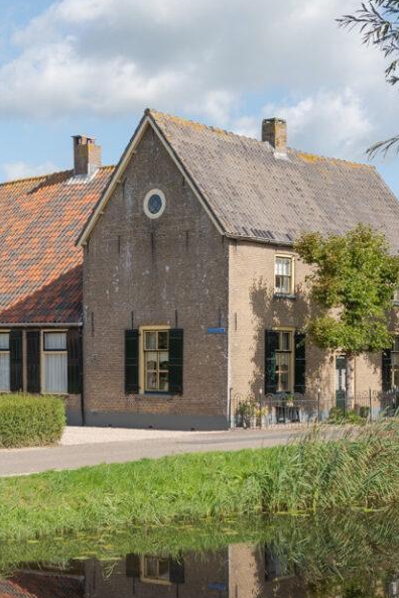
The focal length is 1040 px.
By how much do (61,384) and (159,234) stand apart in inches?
192

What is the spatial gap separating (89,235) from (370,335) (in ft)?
25.6

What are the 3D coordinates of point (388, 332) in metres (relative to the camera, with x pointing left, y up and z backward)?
(-5.14, -0.91, -28.26)

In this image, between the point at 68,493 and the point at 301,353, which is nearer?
the point at 68,493

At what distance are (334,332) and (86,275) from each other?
6599 mm

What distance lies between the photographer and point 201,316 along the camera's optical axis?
25152mm

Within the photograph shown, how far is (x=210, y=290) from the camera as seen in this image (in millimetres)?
25021

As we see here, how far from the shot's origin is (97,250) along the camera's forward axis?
1070 inches

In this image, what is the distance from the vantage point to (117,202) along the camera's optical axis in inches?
1060

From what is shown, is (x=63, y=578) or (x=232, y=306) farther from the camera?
(x=232, y=306)

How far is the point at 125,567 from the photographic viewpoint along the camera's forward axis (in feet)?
34.7

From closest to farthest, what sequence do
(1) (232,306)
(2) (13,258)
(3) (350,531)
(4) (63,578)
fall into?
(4) (63,578) → (3) (350,531) → (1) (232,306) → (2) (13,258)

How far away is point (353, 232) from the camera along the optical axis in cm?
2720

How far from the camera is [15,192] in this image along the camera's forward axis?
108 ft

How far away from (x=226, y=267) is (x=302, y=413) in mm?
4536

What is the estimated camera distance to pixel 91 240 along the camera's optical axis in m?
27.3

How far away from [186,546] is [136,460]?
4215mm

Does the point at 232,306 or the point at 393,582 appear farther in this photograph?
the point at 232,306

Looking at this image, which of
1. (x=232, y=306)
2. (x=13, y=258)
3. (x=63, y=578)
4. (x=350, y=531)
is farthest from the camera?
(x=13, y=258)

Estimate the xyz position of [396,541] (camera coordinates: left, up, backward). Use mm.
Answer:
(-2364, -2899, -12293)

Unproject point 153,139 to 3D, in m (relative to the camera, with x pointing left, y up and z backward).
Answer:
(1.15, 3.96, -26.21)

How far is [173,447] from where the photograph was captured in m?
19.3

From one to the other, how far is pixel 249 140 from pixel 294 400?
24.6 feet
